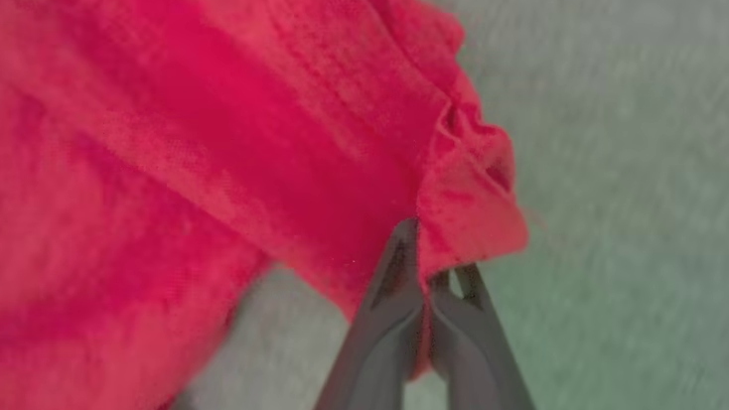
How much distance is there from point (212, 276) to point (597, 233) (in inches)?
4.13

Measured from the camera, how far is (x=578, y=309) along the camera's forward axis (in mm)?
139

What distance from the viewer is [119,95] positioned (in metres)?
0.126

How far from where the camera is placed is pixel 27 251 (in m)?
0.136

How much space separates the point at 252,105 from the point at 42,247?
0.066 m

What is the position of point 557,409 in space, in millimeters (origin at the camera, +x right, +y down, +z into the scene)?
(55, 58, 142)

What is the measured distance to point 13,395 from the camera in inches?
5.44

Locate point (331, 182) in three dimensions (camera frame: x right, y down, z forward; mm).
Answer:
(-8, -6, 120)

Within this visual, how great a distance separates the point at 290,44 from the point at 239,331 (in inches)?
3.28

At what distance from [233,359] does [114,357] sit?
0.031 m

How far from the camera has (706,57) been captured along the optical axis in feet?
0.417

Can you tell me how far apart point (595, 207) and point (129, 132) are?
125 millimetres

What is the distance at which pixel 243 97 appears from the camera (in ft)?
0.401

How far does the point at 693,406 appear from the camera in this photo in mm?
138

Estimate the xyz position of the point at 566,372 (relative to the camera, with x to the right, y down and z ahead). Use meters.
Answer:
(0.057, 0.048, 0.141)

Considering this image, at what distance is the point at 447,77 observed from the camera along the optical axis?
11.8 centimetres

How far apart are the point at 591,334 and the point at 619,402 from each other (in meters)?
0.021

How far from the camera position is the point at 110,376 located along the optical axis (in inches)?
5.34
